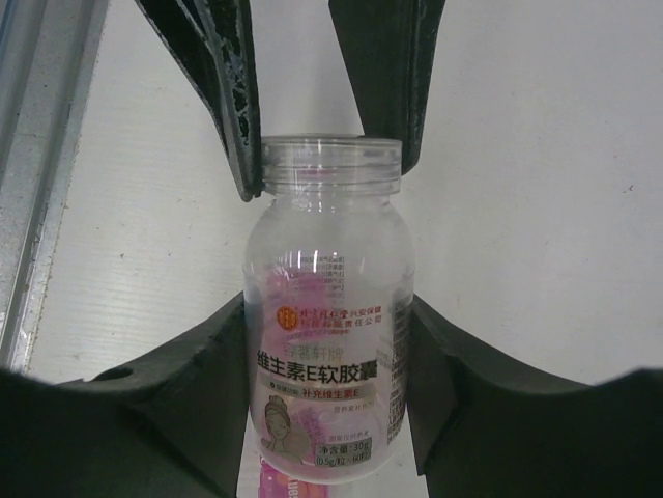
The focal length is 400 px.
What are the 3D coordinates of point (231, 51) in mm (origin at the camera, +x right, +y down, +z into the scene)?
(-22, -44, 87)

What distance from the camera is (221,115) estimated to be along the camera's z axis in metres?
0.112

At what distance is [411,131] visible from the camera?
4.47 inches

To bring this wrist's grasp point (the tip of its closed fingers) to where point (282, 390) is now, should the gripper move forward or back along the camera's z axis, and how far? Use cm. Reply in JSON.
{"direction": "back", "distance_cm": 4.3}

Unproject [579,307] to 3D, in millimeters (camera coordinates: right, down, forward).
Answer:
(183, 41, 297)

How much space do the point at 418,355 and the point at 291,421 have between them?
0.039 metres

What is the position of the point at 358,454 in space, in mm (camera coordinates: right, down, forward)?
(7, 56, 111)

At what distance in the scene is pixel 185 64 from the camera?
11.4 cm

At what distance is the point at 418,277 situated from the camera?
28.2 centimetres

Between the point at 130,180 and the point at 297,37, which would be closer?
the point at 130,180

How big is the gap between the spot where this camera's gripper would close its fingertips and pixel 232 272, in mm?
131

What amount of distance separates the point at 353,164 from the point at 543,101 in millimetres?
293

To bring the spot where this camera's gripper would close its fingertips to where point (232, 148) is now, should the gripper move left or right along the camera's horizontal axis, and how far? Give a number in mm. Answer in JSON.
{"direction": "left", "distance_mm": 24}

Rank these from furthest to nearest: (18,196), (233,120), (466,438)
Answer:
(18,196)
(233,120)
(466,438)

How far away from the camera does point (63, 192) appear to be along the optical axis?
0.842ft

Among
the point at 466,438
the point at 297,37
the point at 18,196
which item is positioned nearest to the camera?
the point at 466,438

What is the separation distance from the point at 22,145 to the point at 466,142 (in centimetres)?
30.5

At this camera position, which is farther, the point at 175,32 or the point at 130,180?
the point at 130,180

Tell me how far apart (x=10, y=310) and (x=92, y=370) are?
0.204 ft

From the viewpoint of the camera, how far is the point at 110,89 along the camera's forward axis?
268mm

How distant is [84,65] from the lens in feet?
0.885

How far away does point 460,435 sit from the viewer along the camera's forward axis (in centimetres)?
7.6

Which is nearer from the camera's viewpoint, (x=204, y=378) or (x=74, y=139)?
(x=204, y=378)

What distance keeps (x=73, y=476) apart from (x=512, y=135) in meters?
0.333

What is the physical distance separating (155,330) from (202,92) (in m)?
0.182

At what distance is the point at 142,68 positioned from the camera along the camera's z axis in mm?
273

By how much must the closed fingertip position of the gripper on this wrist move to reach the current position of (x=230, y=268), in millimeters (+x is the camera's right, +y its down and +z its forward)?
(-66, -7, 115)
